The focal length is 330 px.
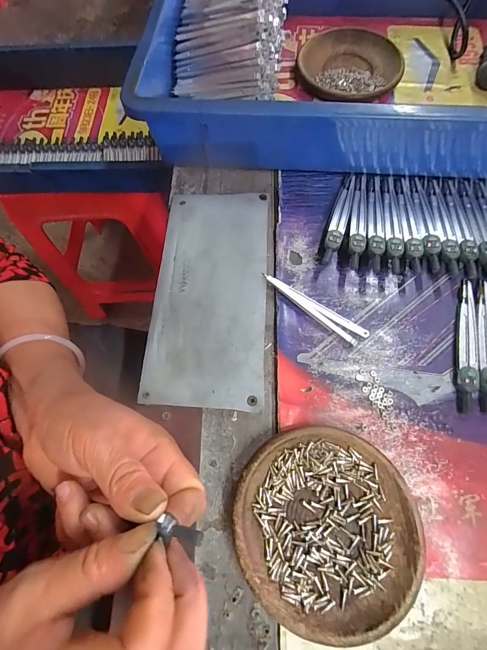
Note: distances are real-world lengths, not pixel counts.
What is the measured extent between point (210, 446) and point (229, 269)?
146mm

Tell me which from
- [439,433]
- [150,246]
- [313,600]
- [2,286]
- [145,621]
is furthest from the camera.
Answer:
[150,246]

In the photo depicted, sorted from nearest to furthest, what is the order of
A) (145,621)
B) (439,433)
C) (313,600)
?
(145,621), (313,600), (439,433)

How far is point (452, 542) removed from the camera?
222 mm

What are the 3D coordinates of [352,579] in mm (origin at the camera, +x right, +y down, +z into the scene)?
(67, 155, 210)

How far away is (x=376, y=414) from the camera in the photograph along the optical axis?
250 mm

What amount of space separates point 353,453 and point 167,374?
146 mm

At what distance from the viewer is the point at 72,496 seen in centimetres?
18.5

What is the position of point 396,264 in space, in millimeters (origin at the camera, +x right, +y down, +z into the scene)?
(128, -51, 275)

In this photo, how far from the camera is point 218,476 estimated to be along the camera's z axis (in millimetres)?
241

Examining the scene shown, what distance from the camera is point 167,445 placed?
0.681 feet

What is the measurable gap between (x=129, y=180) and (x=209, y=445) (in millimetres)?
435

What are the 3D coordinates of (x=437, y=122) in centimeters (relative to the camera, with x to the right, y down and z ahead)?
(15.5, -16.2, 25.7)

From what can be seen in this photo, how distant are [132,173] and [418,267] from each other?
0.416 m

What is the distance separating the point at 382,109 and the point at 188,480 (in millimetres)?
296

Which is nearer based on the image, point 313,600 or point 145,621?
point 145,621

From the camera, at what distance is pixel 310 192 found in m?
0.320

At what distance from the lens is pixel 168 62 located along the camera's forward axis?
0.327 m

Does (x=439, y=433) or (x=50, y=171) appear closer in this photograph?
(x=439, y=433)

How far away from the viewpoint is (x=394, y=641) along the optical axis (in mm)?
208

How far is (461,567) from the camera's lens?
0.711 ft

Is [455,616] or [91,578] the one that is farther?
[455,616]

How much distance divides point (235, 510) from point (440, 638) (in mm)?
141
